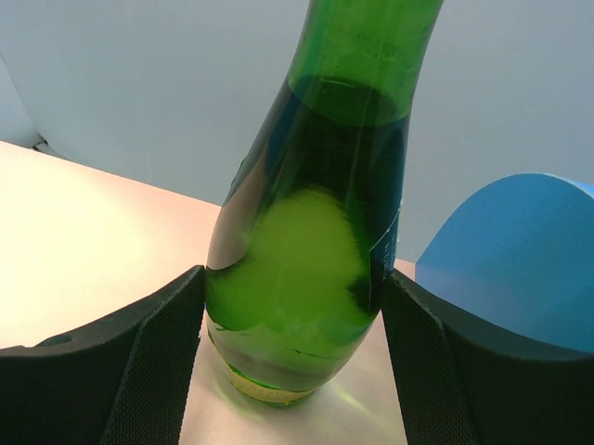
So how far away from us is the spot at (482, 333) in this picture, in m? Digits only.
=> 0.079
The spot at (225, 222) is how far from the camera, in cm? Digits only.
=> 11.0
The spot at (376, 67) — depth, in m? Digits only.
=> 0.069
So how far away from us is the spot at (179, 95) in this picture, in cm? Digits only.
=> 54.4
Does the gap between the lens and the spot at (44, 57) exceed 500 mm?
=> yes
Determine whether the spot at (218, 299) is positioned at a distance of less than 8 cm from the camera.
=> no
